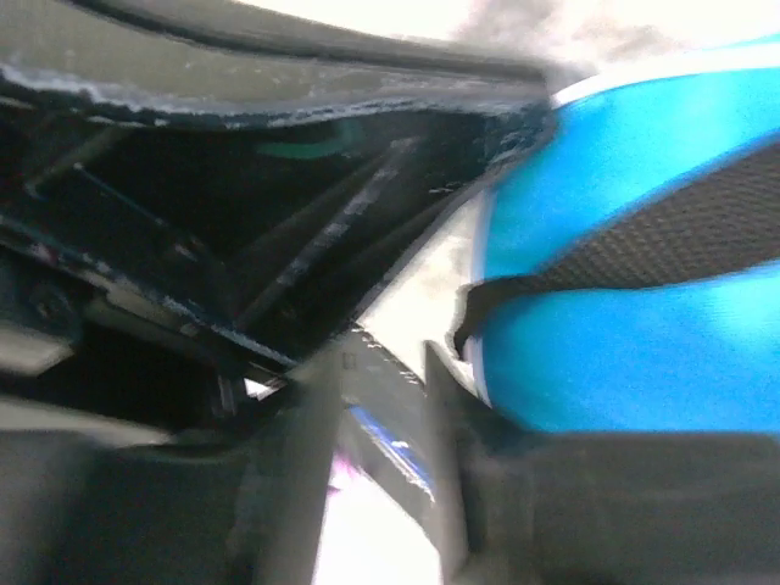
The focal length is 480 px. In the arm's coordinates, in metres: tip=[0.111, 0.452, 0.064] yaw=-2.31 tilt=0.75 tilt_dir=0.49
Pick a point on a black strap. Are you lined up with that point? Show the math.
Black strap: at (716, 226)
Spot straight below the gripper: (464, 286)
Gap right in the image ≈ 0.067 m
Gap up in the image ≈ 0.050 m
Image right, in the arm's axes = (cos(yaw), sin(yaw)) = (cos(-2.31), sin(-2.31)) = (-0.674, -0.739)
Image up, in the arm's axes = (-sin(yaw), cos(yaw)) = (0.739, -0.674)
Move = gap right × image right + gap up × image up = 0.067 × (-0.674, -0.739) + 0.050 × (0.739, -0.674) = (-0.008, -0.083) m
Target = tip + move = (0.111, 0.452) + (-0.008, -0.083) = (0.103, 0.369) m
Length of the move = √((-0.008)² + (-0.083)²) = 0.083 m
Lined up (within 0.02 m)? 0.083 ≥ 0.02, so no
